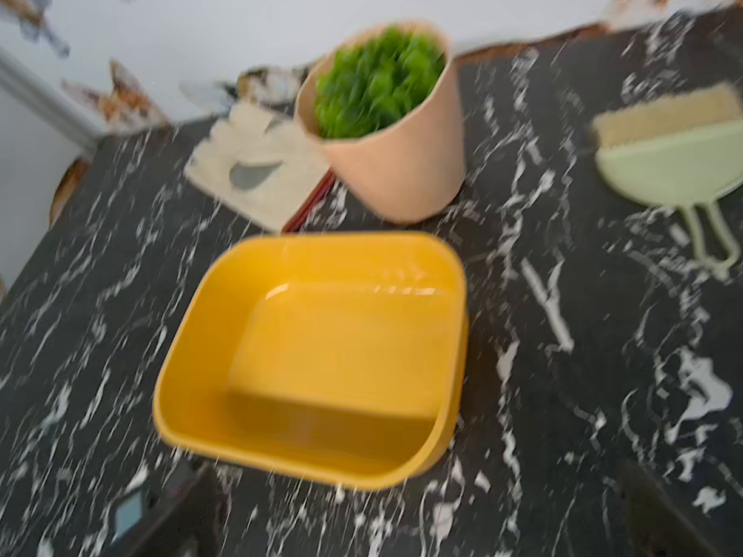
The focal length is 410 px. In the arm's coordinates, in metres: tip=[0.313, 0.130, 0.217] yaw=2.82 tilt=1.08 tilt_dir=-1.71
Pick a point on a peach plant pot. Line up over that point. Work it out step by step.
Peach plant pot: at (403, 167)
Spot straight below the gripper: (535, 526)
Offset right in the picture ≈ -0.061 m
Offset up in the picture ≈ 0.219 m
Picture right, in the arm's axes = (cos(yaw), sin(yaw)) = (cos(2.82), sin(2.82)) = (-0.949, 0.316)
Picture up, in the arm's axes = (-sin(yaw), cos(yaw)) = (-0.316, -0.949)
Move = offset right · picture right + offset up · picture up = -0.061 · (-0.949, 0.316) + 0.219 · (-0.316, -0.949) = (-0.011, -0.227) m
Goal = tip + move = (0.313, 0.130) + (-0.011, -0.227) = (0.302, -0.097) m
Distance to move = √((-0.011)² + (-0.227)²) = 0.227 m
Lined up already (within 0.02 m)? 0.227 ≥ 0.02, so no
